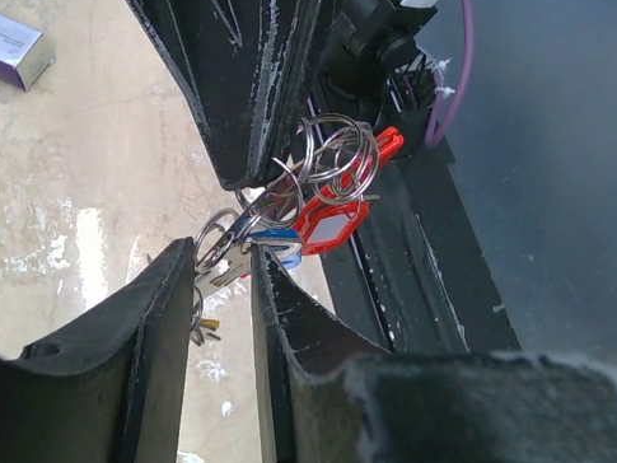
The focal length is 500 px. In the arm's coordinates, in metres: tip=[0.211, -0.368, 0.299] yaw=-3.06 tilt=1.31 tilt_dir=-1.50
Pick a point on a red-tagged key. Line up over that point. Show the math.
Red-tagged key: pixel (326, 225)
Spot straight below the gripper: (220, 256)
Gap right in the image ≈ 0.036 m
Gap up in the image ≈ 0.016 m
Image right, in the arm's axes = (cos(yaw), sin(yaw)) = (cos(-3.06), sin(-3.06)) = (-0.997, -0.082)
Image up, in the arm's axes = (-sin(yaw), cos(yaw)) = (0.082, -0.997)
Move = gap right × image right + gap up × image up = 0.036 × (-0.997, -0.082) + 0.016 × (0.082, -0.997) = (-0.035, -0.019) m
New position = tip + move = (0.211, -0.368) + (-0.035, -0.019) = (0.176, -0.387) m
Length of the move = √((-0.035)² + (-0.019)²) = 0.040 m
Lined up before the move (within 0.02 m)? 0.040 ≥ 0.02, so no
